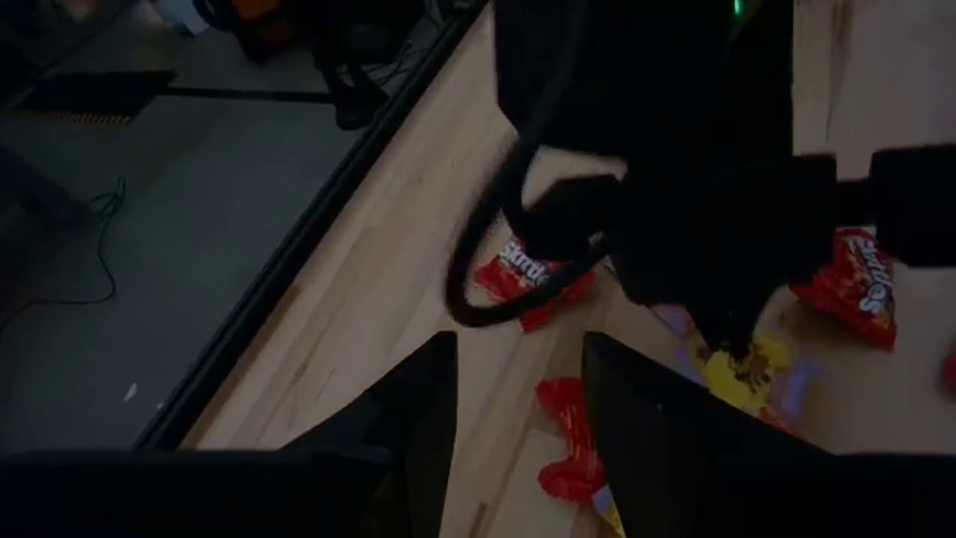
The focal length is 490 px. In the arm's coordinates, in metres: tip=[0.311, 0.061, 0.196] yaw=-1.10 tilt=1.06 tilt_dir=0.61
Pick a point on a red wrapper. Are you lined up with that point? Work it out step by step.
Red wrapper: pixel (572, 478)
Going straight down, the gripper lands at: (593, 537)
Error right in the picture: about -0.006 m
Error up in the picture: about 0.024 m
Picture right, in the arm's axes = (cos(yaw), sin(yaw)) = (cos(-1.10), sin(-1.10)) = (0.454, -0.891)
Picture up, in the arm's axes = (-sin(yaw), cos(yaw)) = (0.891, 0.454)
Move = error right * picture right + error up * picture up = -0.006 * (0.454, -0.891) + 0.024 * (0.891, 0.454) = (0.019, 0.016) m
Goal = tip + move = (0.311, 0.061) + (0.019, 0.016) = (0.330, 0.077) m
Distance to move = sqrt(0.019^2 + 0.016^2) = 0.025 m
Lined up (within 0.02 m)? 0.025 >= 0.02, so no
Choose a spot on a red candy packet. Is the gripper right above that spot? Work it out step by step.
Red candy packet: pixel (847, 290)
Going straight down, the gripper lands at: (593, 537)
Error right in the picture: about 0.161 m
Error up in the picture: about 0.110 m
Picture right, in the arm's axes = (cos(yaw), sin(yaw)) = (cos(-1.10), sin(-1.10)) = (0.454, -0.891)
Picture up, in the arm's axes = (-sin(yaw), cos(yaw)) = (0.891, 0.454)
Move = error right * picture right + error up * picture up = 0.161 * (0.454, -0.891) + 0.110 * (0.891, 0.454) = (0.171, -0.094) m
Goal = tip + move = (0.311, 0.061) + (0.171, -0.094) = (0.482, -0.033) m
Distance to move = sqrt(0.171^2 + (-0.094)^2) = 0.195 m
Lined up (within 0.02 m)? 0.195 >= 0.02, so no
